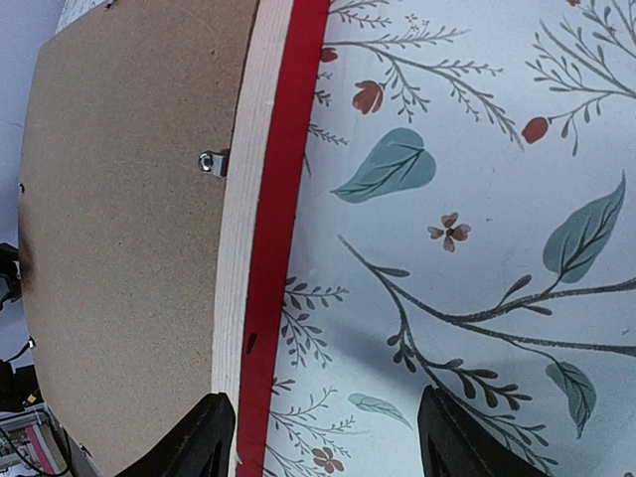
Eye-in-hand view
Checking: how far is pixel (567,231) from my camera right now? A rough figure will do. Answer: Approximately 7 cm
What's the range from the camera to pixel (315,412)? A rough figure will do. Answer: Approximately 12 cm
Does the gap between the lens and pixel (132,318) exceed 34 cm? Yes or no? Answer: No
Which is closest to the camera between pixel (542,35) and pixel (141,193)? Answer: Pixel (542,35)
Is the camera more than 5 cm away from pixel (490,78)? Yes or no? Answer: Yes
